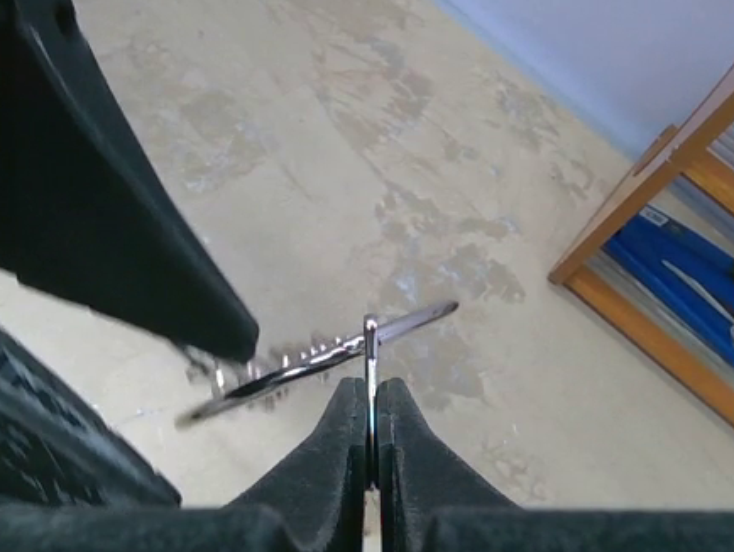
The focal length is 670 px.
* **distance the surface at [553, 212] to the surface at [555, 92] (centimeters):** 14.1
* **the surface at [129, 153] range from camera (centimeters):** 14.2
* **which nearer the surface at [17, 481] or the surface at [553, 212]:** surface at [17, 481]
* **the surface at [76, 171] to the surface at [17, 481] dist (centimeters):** 6.3
